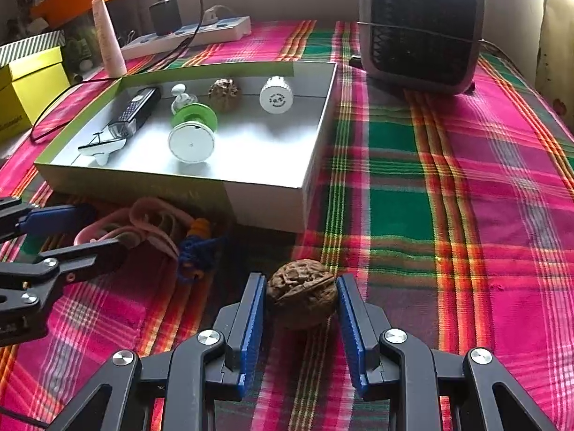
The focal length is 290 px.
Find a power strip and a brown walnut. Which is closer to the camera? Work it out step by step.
Power strip: at (188, 33), depth ~ 39.2 cm
Brown walnut: at (301, 298), depth ~ 10.8 cm
Compare the depths: 10.8 < 39.2
Closer: brown walnut
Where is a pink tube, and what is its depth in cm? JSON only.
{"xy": [106, 35], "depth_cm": 30.6}
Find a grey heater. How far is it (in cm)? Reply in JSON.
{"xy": [422, 26], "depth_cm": 19.7}
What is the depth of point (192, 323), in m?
0.12
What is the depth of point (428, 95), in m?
0.24
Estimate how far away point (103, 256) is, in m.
0.13
